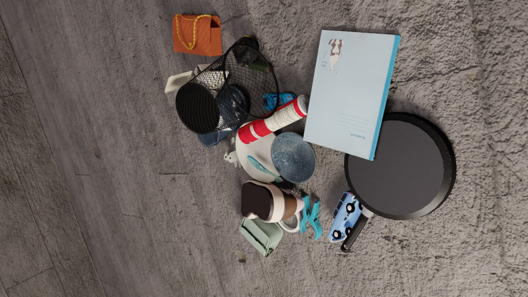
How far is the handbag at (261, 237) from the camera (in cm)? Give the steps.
Edge pixels: (243, 218), (275, 249)
Actual size ≈ 13.7 cm
Size in the image = √((275 - 243)² + (249 - 218)²) = 45 px
Focal length ≈ 380 px
Distance from the camera = focal length × actual size / size in the image = 380 × 13.7 / 45 = 115.7 cm
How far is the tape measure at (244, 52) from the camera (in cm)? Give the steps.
Edge pixels: (245, 35), (245, 63)
Actual size ≈ 7.4 cm
Size in the image = 63 - 35 = 28 px
Distance from the camera = focal length × actual size / size in the image = 380 × 7.4 / 28 = 100.4 cm
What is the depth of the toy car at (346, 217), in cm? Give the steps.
Edge pixels: (355, 196), (331, 242)
Actual size ≈ 12.5 cm
Size in the image = √((355 - 331)² + (242 - 196)²) = 52 px
Distance from the camera = focal length × actual size / size in the image = 380 × 12.5 / 52 = 91.3 cm
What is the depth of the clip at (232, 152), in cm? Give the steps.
Edge pixels: (233, 137), (239, 168)
Actual size ≈ 9.6 cm
Size in the image = √((239 - 233)² + (168 - 137)²) = 32 px
Distance from the camera = focal length × actual size / size in the image = 380 × 9.6 / 32 = 114.0 cm
